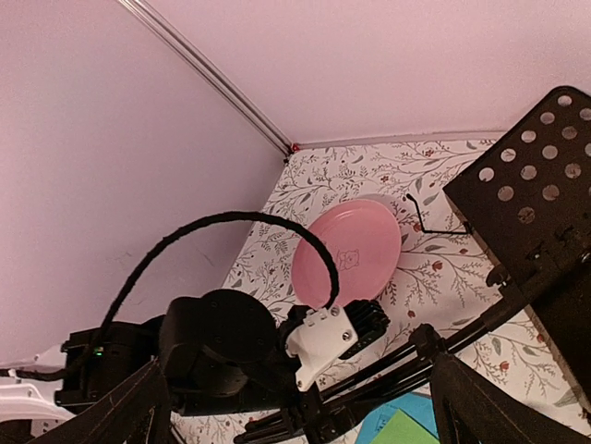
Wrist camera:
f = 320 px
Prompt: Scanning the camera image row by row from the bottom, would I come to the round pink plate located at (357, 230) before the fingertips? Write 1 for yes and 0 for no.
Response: 0

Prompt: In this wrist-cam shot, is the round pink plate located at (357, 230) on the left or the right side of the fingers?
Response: right

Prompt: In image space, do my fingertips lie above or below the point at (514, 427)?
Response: above

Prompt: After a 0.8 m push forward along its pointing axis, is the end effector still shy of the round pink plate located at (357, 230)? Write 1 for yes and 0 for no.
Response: 0

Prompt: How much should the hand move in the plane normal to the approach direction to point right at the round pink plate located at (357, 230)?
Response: right by 0.101 m, down by 0.147 m

